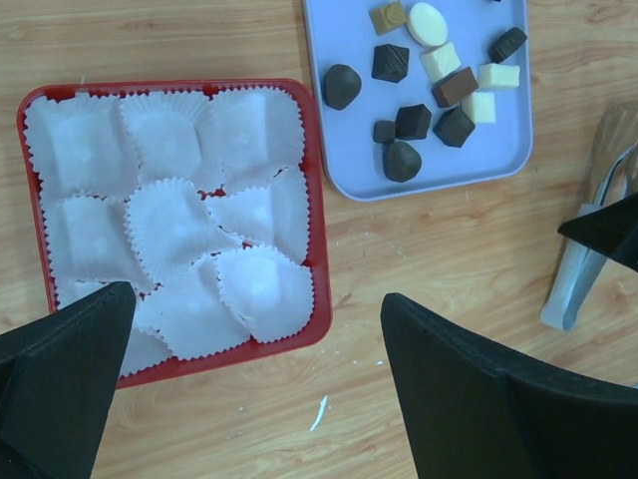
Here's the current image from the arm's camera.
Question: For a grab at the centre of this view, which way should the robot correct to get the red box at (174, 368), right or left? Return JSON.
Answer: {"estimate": "left"}

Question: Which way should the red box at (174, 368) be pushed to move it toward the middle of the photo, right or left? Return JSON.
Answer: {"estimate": "right"}

